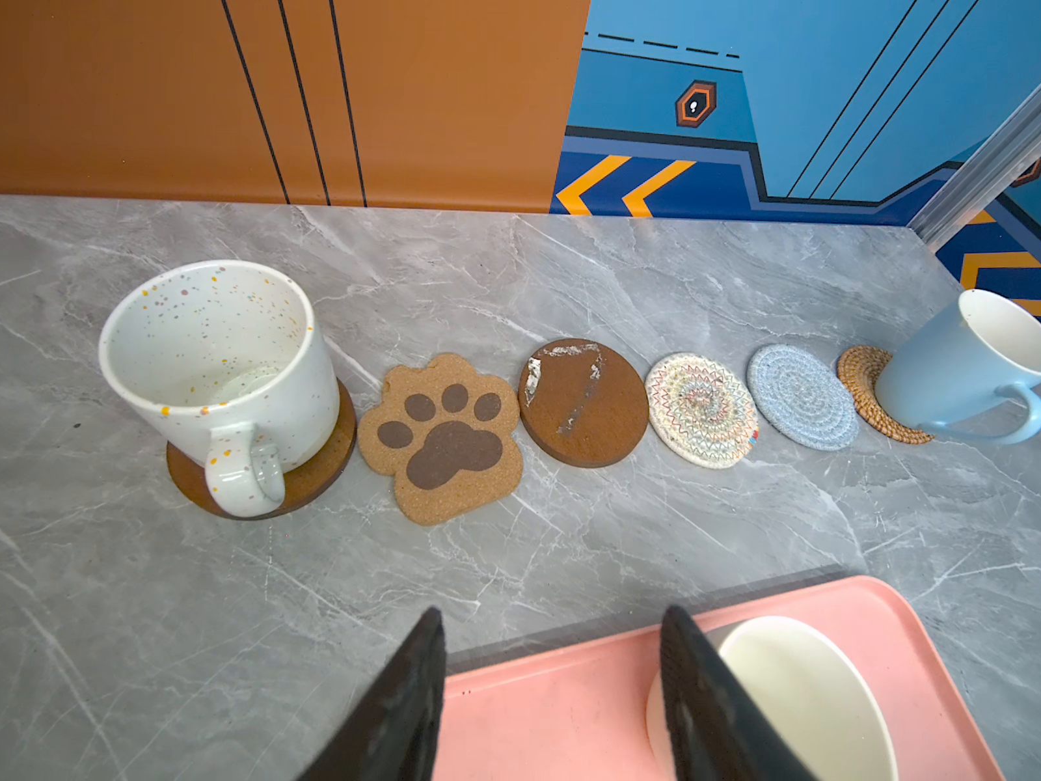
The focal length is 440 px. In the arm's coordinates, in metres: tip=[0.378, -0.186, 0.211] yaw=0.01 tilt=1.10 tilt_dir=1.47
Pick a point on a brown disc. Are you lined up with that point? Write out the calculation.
Brown disc: at (581, 388)
Where the gripper would land if lowered straight down: (478, 689)
Gap right in the picture: about 0.065 m
Gap up in the picture: about 0.191 m
Picture right, in the arm's axes = (cos(yaw), sin(yaw)) = (cos(0.01), sin(0.01)) = (1.000, 0.010)
Picture up, in the arm's axes = (-sin(yaw), cos(yaw)) = (-0.010, 1.000)
Move = gap right * picture right + gap up * picture up = 0.065 * (1.000, 0.010) + 0.191 * (-0.010, 1.000) = (0.063, 0.192) m
Target = tip + move = (0.378, -0.186) + (0.063, 0.192) = (0.441, 0.006) m
Distance to move = sqrt(0.063^2 + 0.192^2) = 0.202 m
Lined up (within 0.02 m)? 0.202 >= 0.02, so no
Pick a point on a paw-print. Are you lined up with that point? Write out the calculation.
Paw-print: at (434, 437)
Where the gripper would land if lowered straight down: (478, 689)
Gap right in the picture: about -0.045 m
Gap up in the picture: about 0.142 m
Picture right, in the arm's axes = (cos(yaw), sin(yaw)) = (cos(0.01), sin(0.01)) = (1.000, 0.010)
Picture up, in the arm's axes = (-sin(yaw), cos(yaw)) = (-0.010, 1.000)
Move = gap right * picture right + gap up * picture up = -0.045 * (1.000, 0.010) + 0.142 * (-0.010, 1.000) = (-0.046, 0.142) m
Target = tip + move = (0.378, -0.186) + (-0.046, 0.142) = (0.332, -0.044) m
Distance to move = sqrt((-0.046)^2 + 0.142^2) = 0.149 m
Lined up (within 0.02 m)? 0.149 >= 0.02, so no
